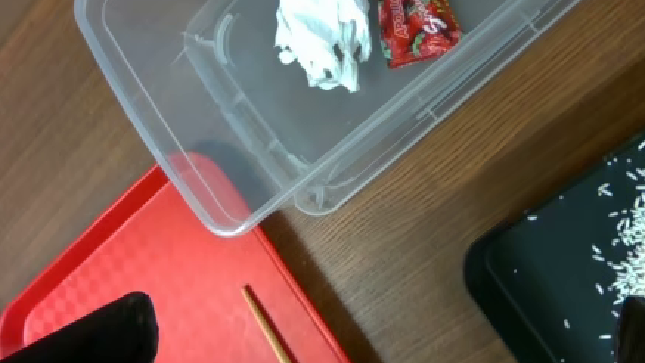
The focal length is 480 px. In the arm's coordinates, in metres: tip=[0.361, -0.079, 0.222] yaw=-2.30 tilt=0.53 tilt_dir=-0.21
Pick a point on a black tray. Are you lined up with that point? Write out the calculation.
Black tray: pixel (532, 270)
Spot straight below the gripper: (483, 203)
Offset right in the image ≈ 0.031 m
Offset up in the image ≈ -0.042 m
Image right, in the arm's axes = (cos(yaw), sin(yaw)) = (cos(-2.30), sin(-2.30)) = (-0.666, -0.746)
Image up, in the arm's axes = (-sin(yaw), cos(yaw)) = (0.746, -0.666)
Move = offset right · image right + offset up · image up = 0.031 · (-0.666, -0.746) + (-0.042) · (0.746, -0.666) = (-0.052, 0.005) m
Goal = tip + move = (0.361, -0.079) + (-0.052, 0.005) = (0.309, -0.074) m
Distance to move = √((-0.052)² + 0.005²) = 0.052 m
Lined up (within 0.02 m)? 0.052 ≥ 0.02, so no
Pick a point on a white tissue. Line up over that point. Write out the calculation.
White tissue: pixel (325, 5)
Spot straight below the gripper: (483, 203)
Offset right in the image ≈ -0.100 m
Offset up in the image ≈ 0.129 m
Image right, in the arm's axes = (cos(yaw), sin(yaw)) = (cos(-2.30), sin(-2.30)) = (-0.666, -0.746)
Image up, in the arm's axes = (-sin(yaw), cos(yaw)) = (0.746, -0.666)
Move = offset right · image right + offset up · image up = -0.100 · (-0.666, -0.746) + 0.129 · (0.746, -0.666) = (0.163, -0.011) m
Goal = tip + move = (0.361, -0.079) + (0.163, -0.011) = (0.524, -0.090) m
Distance to move = √(0.163² + (-0.011)²) = 0.163 m
Lined up before moving (within 0.02 m)? 0.163 ≥ 0.02, so no
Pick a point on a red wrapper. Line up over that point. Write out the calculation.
Red wrapper: pixel (421, 33)
Spot straight below the gripper: (483, 203)
Offset right in the image ≈ -0.037 m
Offset up in the image ≈ 0.108 m
Image right, in the arm's axes = (cos(yaw), sin(yaw)) = (cos(-2.30), sin(-2.30)) = (-0.666, -0.746)
Image up, in the arm's axes = (-sin(yaw), cos(yaw)) = (0.746, -0.666)
Move = offset right · image right + offset up · image up = -0.037 · (-0.666, -0.746) + 0.108 · (0.746, -0.666) = (0.105, -0.044) m
Goal = tip + move = (0.361, -0.079) + (0.105, -0.044) = (0.466, -0.123) m
Distance to move = √(0.105² + (-0.044)²) = 0.114 m
Lined up before moving (within 0.02 m)? 0.114 ≥ 0.02, so no
